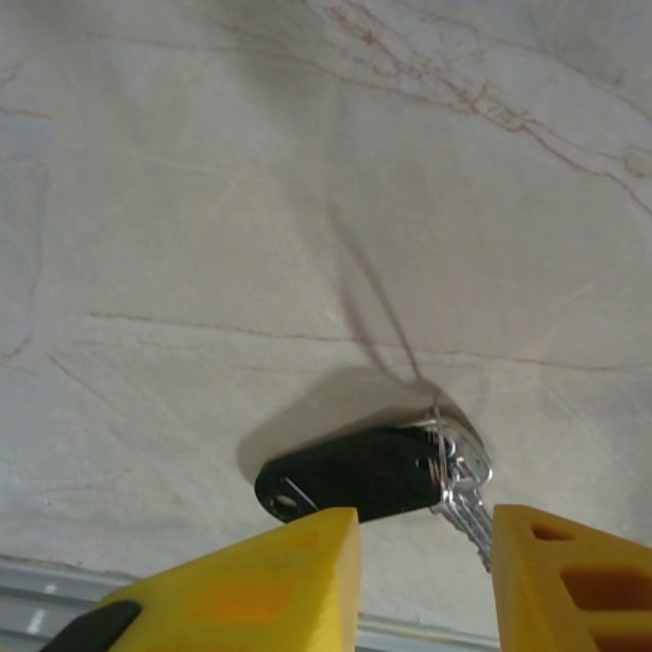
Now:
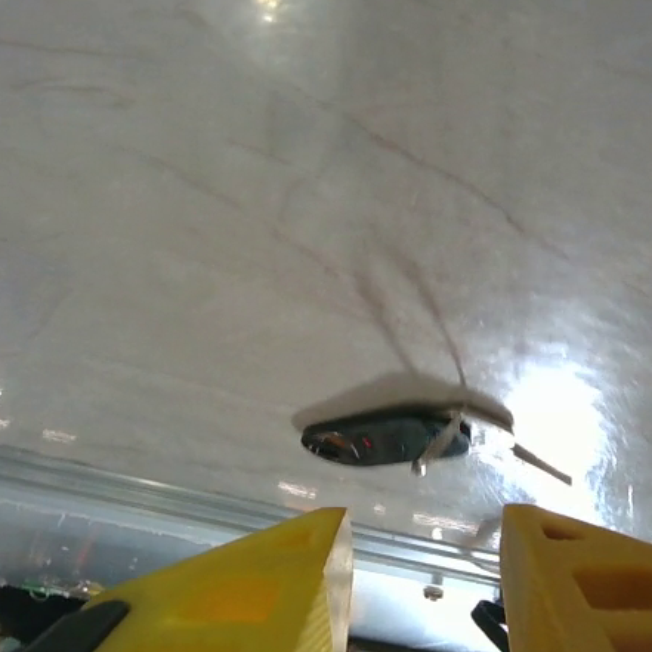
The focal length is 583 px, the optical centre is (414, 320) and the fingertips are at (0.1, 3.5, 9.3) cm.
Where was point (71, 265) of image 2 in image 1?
[46, 116]
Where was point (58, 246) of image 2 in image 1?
[26, 83]
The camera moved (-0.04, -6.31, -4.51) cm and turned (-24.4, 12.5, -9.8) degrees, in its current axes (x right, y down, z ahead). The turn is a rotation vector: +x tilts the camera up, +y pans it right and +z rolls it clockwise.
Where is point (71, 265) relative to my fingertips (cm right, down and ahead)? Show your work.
In image 1: (46, 116)
Lens distortion: small
With the camera's turn undone = (46, 116) rotated by (24.4, -12.5, 9.8) degrees = (-277, -475)
Disparity in y = -475 - 265 = -740 px
Pixels from centre = -475 - 320 = -795 px
Depth = (focal length * move down - pixels from centre * move ahead) / disparity = (583 * (-6.31) - (-795) * (-4.51)) / (-740) = (-3678.73 - 3585.45) / (-740) = -7264.18 / (-740) = 9.8 cm
Right of the camera = (x - centre x) * depth / focal length = (71 - 414) * 9.8 / 583 = -5.8 cm
Down from the camera = (y - centre y) * depth / focal length = (265 - 320) * 9.8 / 583 = -0.9 cm
From the fingertips = (right, down, depth) - fingertips = (-5.8, -0.9, 9.8) - (0.1, 3.5, 9.3) = (-5.9, -4.4, 0.5) cm
Would closing now pinch that exact spot? no
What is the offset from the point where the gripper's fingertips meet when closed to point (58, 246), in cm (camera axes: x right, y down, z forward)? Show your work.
In image 1: (26, 83)
Lens distortion: small
With the camera's turn undone = (26, 83) rotated by (24.4, -12.5, 9.8) degrees = (-335, -574)
Disparity in y = -574 - 246 = -820 px
Pixels from centre = -574 - 320 = -894 px
Depth = (focal length * move down - pixels from centre * move ahead) / disparity = (583 * (-6.31) - (-894) * (-4.51)) / (-820) = (-3678.73 - 4031.94) / (-820) = -7710.67 / (-820) = 9.4 cm
Right of the camera = (x - centre x) * depth / focal length = (58 - 414) * 9.4 / 583 = -5.7 cm
Down from the camera = (y - centre y) * depth / focal length = (246 - 320) * 9.4 / 583 = -1.2 cm
From the fingertips = (right, down, depth) - fingertips = (-5.7, -1.2, 9.4) - (0.1, 3.5, 9.3) = (-5.8, -4.7, 0.1) cm
Would closing now pinch that exact spot? no
